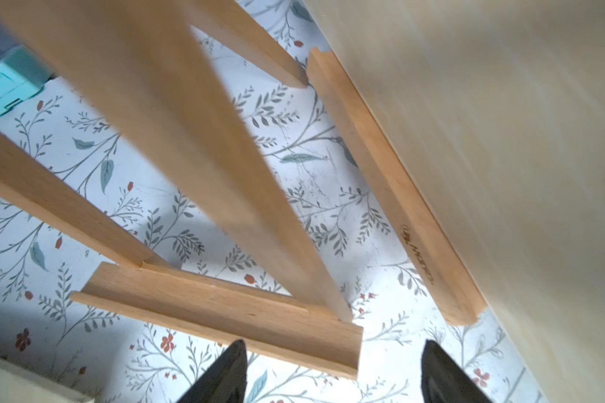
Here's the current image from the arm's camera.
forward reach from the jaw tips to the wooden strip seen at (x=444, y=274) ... 50 millimeters
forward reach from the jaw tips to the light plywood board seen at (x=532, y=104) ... 18 millimeters
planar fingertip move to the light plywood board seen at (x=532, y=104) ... Right by 58 millimeters, then up by 83 millimeters
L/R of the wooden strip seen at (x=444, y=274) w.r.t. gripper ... Right
